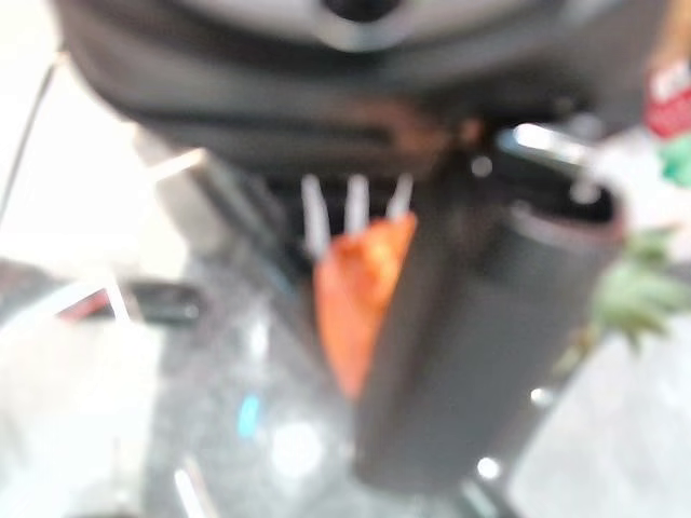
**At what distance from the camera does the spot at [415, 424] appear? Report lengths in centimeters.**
That's 7.2 centimeters.

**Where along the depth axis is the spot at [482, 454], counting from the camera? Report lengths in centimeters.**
7.2 centimeters from the camera.

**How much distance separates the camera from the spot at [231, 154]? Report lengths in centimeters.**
The camera is 6.4 centimeters from the spot at [231, 154].

